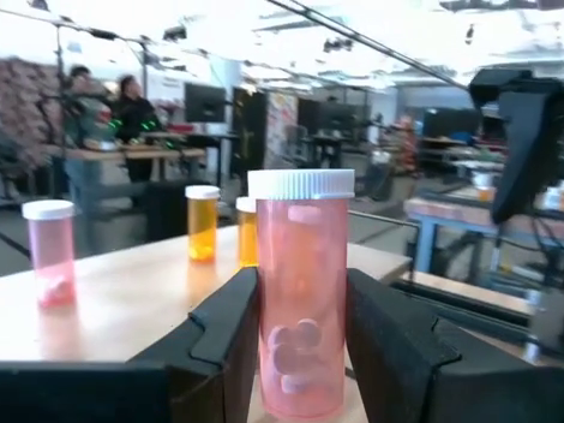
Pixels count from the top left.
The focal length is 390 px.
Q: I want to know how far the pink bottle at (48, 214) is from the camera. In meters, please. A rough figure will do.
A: 0.23 meters, roughly.
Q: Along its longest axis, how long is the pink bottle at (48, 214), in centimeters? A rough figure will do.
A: About 7 centimeters.
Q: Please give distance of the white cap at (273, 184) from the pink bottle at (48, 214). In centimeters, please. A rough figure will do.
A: Approximately 19 centimeters.
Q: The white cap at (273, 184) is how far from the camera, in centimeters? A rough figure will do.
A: The depth is 9 centimeters.
